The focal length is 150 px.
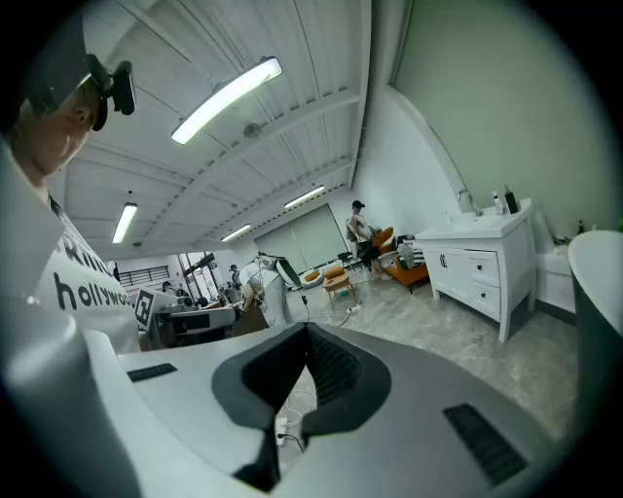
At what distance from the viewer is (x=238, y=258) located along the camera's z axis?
4753 millimetres

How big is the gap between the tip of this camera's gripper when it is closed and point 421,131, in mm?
2017

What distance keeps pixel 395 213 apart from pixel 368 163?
48.25 inches

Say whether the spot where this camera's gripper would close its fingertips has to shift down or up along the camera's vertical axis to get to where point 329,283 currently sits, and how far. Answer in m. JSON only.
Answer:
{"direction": "down", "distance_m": 0.525}

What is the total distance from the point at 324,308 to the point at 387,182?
260.7cm

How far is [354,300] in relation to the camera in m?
2.379

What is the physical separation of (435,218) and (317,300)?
268.0 cm

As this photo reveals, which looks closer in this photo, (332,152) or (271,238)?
(332,152)

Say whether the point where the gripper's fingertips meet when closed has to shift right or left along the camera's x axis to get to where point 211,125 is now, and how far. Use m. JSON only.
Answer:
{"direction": "left", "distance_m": 1.132}

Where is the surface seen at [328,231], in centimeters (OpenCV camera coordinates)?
(66.4, -62.9, 480.3)

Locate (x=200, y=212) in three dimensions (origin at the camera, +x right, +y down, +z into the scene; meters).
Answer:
(-2.449, -0.849, 2.832)

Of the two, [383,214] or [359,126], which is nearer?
[359,126]

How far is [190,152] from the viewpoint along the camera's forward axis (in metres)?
1.405

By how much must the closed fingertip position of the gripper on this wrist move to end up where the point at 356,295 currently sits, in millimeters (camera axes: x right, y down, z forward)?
(885, 771, 2430)

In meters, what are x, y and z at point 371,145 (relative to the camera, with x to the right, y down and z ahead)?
(1.154, -1.923, 2.242)

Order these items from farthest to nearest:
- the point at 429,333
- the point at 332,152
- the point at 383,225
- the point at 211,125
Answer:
the point at 383,225, the point at 332,152, the point at 211,125, the point at 429,333

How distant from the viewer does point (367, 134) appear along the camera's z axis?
7.018 ft

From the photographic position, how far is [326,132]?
218.0 cm

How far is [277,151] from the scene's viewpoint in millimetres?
2232

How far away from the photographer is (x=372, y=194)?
11.184ft

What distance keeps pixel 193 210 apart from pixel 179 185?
37.54 inches

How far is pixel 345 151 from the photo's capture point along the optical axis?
2.971 m

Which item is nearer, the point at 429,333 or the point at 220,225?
the point at 429,333

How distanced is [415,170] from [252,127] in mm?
2023

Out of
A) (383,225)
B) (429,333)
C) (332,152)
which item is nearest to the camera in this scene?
(429,333)

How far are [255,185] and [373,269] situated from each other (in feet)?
10.085

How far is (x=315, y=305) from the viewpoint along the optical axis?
286.2cm
